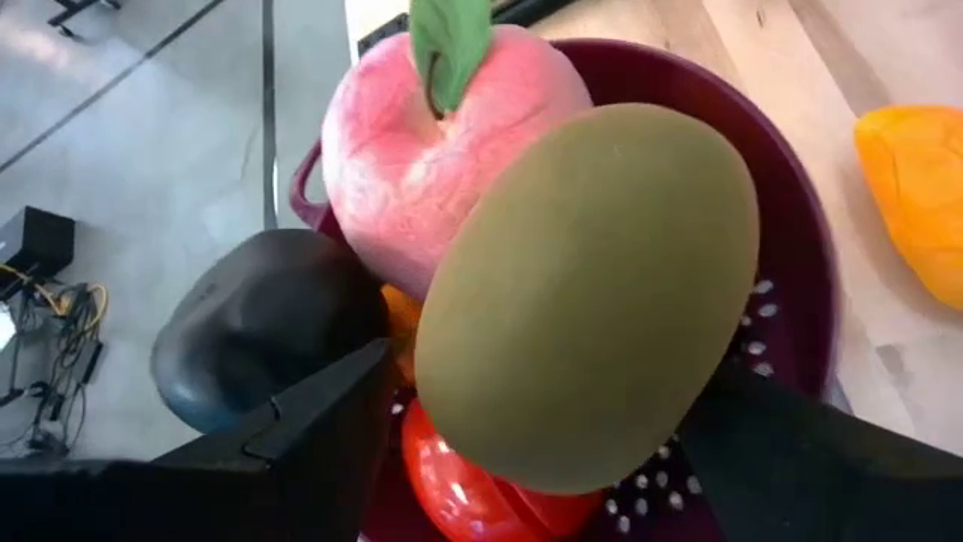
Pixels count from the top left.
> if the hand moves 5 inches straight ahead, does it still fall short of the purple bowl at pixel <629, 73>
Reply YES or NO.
NO
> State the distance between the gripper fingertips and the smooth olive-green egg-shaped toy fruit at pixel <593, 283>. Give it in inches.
roughly 1.8 inches
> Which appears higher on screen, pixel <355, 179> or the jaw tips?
pixel <355, 179>
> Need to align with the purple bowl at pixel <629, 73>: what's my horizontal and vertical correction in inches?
right: 1.2 inches and up: 2.4 inches
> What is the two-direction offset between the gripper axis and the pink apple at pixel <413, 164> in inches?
left: 1.0 inches and up: 1.6 inches
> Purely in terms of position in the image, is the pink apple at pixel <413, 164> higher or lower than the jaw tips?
higher
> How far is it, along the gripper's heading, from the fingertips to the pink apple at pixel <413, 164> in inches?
roughly 0.6 inches
